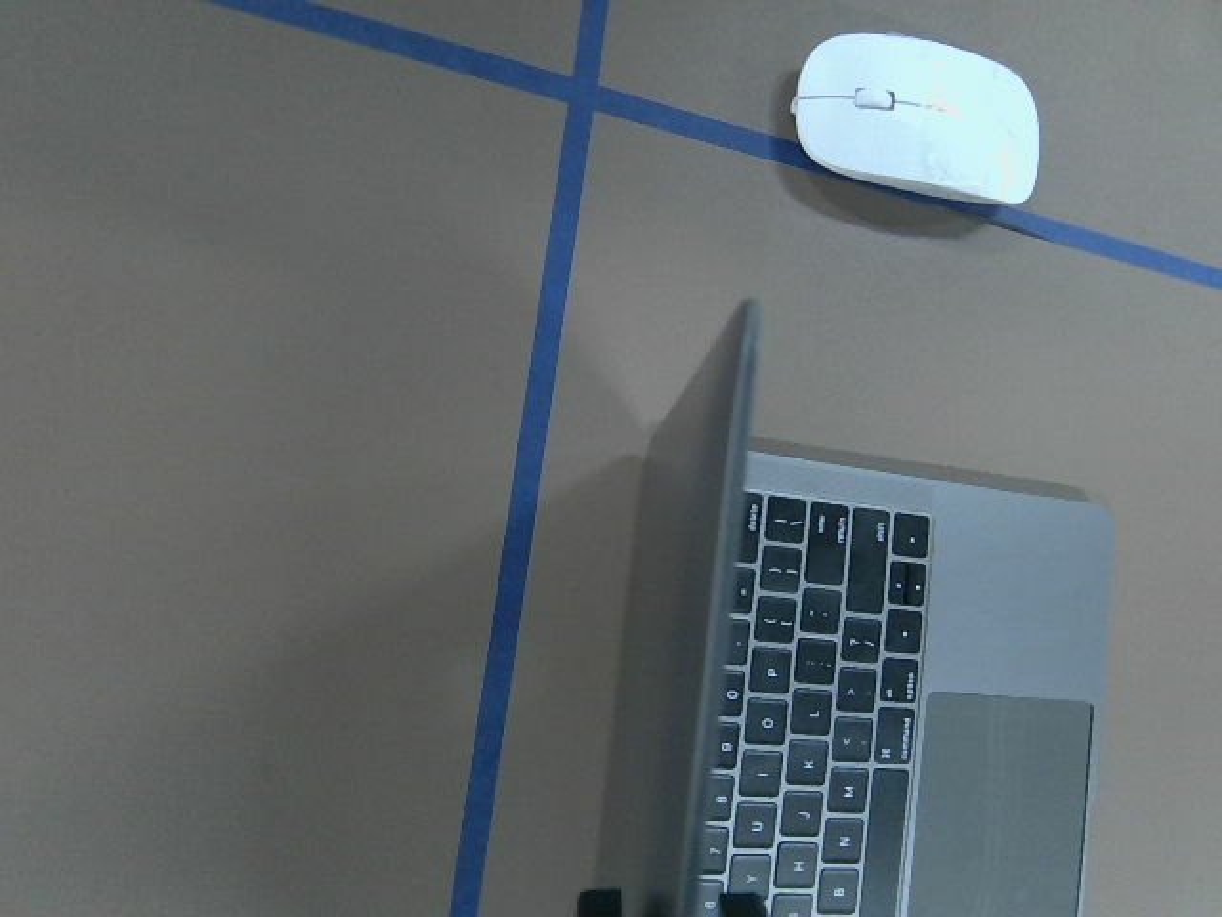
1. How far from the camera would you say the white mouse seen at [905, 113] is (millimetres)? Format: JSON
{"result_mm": 339}
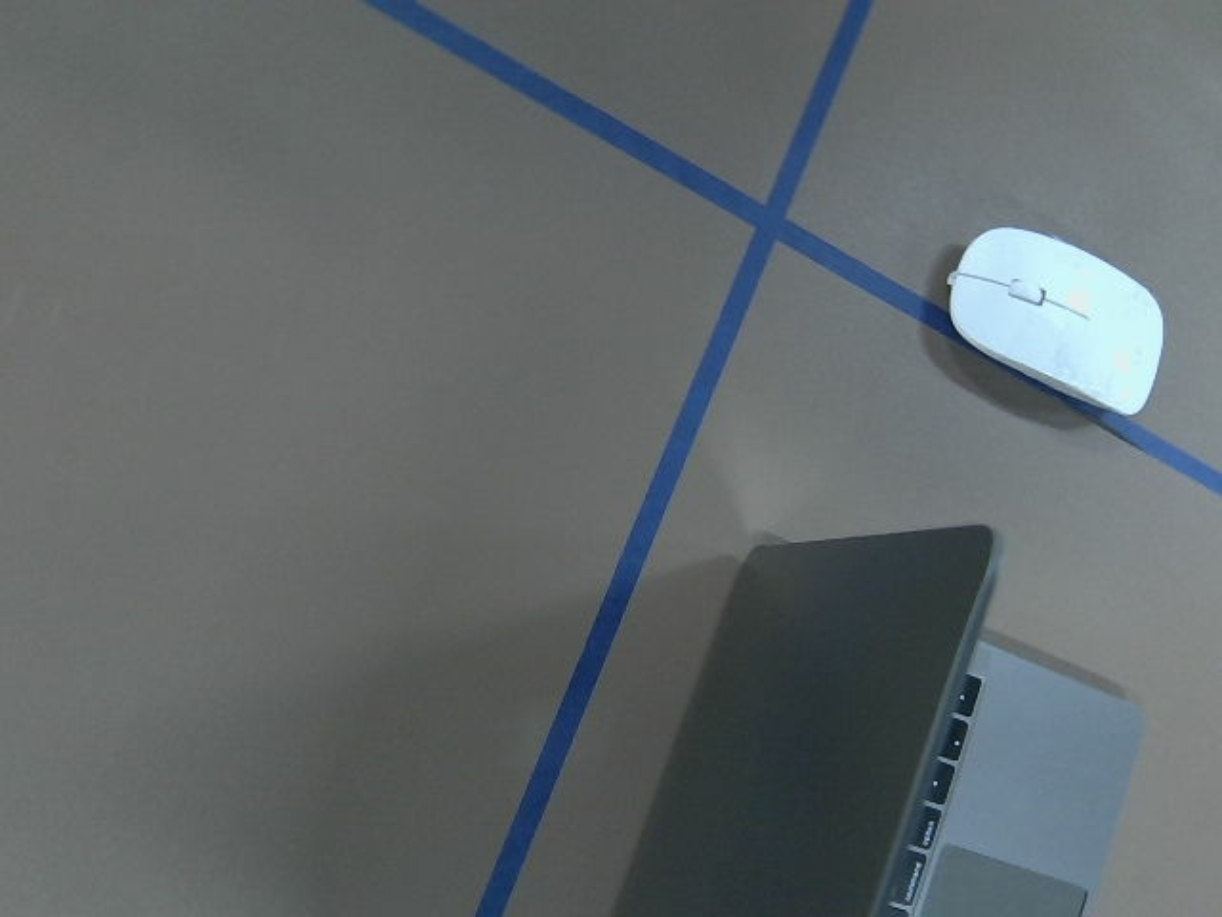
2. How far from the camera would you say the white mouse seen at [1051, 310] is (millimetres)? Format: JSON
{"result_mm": 367}
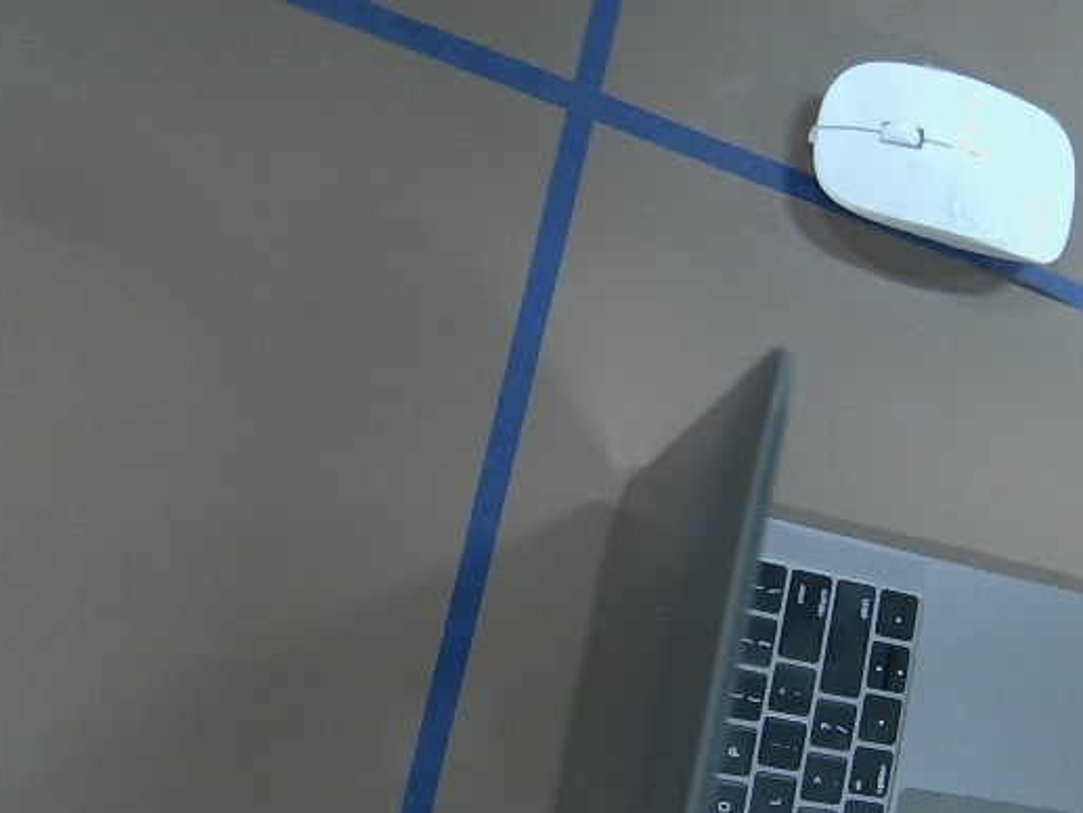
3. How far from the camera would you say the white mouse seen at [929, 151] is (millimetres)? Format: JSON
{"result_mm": 339}
